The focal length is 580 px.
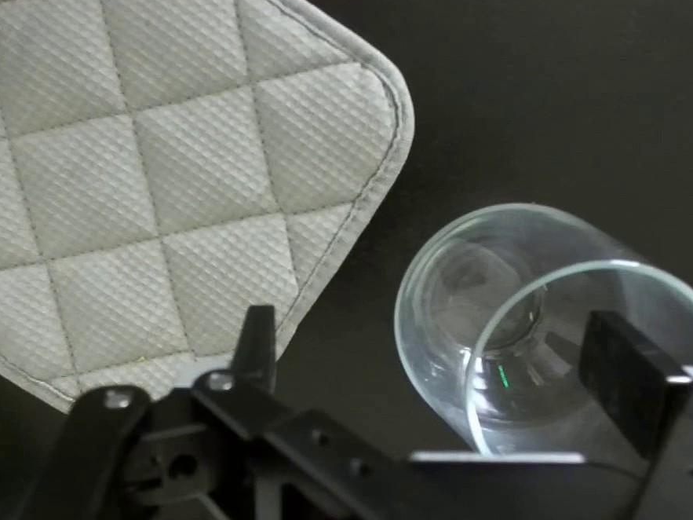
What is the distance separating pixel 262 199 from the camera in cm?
24.5

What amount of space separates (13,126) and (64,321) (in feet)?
0.281

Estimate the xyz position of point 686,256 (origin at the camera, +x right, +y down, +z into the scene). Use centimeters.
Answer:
(14.7, -0.1, 25.9)

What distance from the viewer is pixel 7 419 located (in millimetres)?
264

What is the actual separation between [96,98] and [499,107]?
0.553ft

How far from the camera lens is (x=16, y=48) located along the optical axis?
0.230 meters

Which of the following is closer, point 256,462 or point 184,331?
point 256,462

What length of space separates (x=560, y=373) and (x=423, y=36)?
153mm

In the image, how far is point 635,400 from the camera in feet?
0.448

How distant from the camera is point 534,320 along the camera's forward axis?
0.853 ft

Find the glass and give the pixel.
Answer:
(528, 316)

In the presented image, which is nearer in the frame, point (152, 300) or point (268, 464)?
point (268, 464)

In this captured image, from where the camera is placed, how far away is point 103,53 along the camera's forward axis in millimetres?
233

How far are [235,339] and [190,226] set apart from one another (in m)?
0.053

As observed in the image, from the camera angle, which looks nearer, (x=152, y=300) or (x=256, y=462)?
(x=256, y=462)

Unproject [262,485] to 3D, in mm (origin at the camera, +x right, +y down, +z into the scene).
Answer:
(-14, 38, 95)

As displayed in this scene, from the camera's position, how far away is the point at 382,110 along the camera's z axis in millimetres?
238

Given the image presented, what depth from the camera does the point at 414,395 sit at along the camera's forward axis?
10.51 inches
